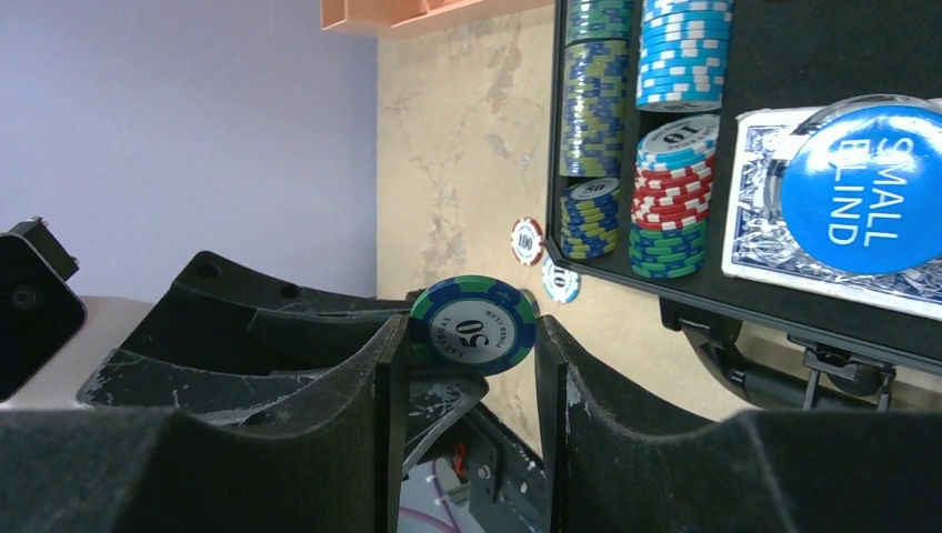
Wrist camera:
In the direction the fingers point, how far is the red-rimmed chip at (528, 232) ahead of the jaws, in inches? Around 7.7 in.
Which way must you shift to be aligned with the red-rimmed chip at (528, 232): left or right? Right.
